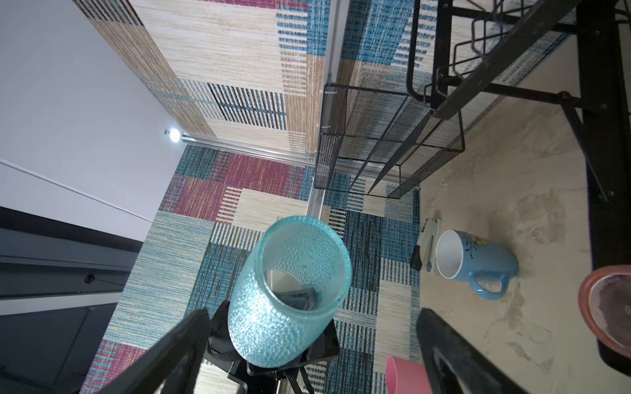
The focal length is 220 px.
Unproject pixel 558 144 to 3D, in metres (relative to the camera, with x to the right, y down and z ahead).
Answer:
(0.389, -0.074, 0.349)

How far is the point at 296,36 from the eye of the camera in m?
0.47

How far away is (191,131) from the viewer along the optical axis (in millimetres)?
865

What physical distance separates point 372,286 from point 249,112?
67.9cm

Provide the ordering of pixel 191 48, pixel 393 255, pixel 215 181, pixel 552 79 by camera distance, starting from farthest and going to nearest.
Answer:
pixel 215 181 → pixel 393 255 → pixel 191 48 → pixel 552 79

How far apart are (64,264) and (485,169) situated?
3037 mm

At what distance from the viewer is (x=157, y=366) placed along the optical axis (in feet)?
0.21

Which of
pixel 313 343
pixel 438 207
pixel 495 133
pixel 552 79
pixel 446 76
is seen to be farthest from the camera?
pixel 438 207

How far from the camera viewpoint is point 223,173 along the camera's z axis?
87.8 centimetres

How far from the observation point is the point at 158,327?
2.256 ft

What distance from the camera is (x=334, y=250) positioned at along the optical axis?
14.2 centimetres

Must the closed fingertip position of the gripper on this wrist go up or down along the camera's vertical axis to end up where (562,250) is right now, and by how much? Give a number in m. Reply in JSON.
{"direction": "down", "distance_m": 0.023}

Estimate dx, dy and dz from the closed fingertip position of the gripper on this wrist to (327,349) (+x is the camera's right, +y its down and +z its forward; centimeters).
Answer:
(1.6, 10.0, 13.8)

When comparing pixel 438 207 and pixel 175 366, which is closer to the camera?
pixel 175 366

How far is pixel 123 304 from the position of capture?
0.70 m

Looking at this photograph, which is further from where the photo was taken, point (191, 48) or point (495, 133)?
point (191, 48)

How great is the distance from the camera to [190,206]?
825mm

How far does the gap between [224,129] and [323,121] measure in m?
0.41

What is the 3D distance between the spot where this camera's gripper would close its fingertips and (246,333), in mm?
88

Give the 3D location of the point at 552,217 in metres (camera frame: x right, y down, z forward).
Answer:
(0.370, 0.032, 0.340)

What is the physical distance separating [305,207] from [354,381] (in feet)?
1.77

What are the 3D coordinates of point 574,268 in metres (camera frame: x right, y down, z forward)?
(0.356, 0.093, 0.300)

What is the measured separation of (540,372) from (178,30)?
0.88 metres

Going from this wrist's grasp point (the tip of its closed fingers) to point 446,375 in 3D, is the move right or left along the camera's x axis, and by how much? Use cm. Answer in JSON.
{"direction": "right", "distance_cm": 4.9}

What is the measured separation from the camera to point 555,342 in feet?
1.01

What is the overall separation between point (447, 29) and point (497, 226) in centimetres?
36.5

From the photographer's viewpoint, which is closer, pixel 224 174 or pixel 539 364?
pixel 539 364
